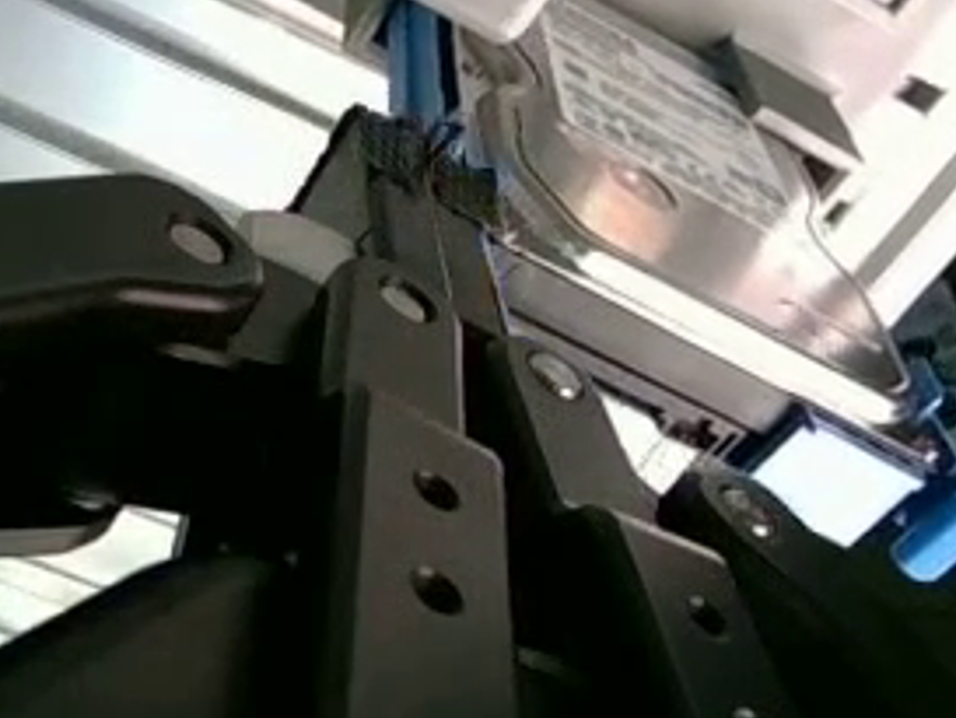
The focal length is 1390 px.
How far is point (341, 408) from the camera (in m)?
0.102
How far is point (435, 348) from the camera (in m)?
0.122
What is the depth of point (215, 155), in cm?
38.9
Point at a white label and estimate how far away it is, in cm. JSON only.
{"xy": [628, 89], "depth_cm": 29.9}
